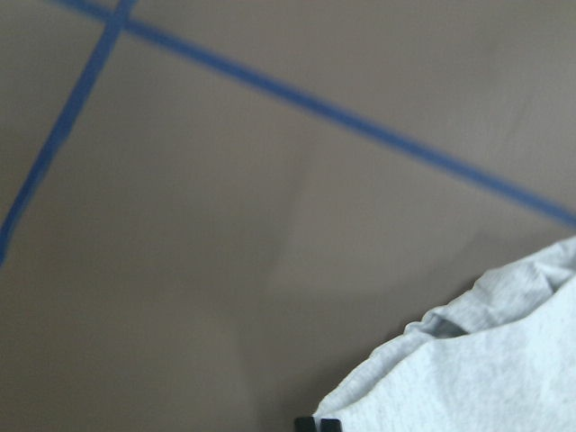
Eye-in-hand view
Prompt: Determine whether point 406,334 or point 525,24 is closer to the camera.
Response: point 406,334

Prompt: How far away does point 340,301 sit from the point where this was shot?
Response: about 244 millimetres

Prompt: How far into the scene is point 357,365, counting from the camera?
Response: about 237 millimetres

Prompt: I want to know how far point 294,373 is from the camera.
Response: about 234 millimetres

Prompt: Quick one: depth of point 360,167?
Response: about 259 millimetres

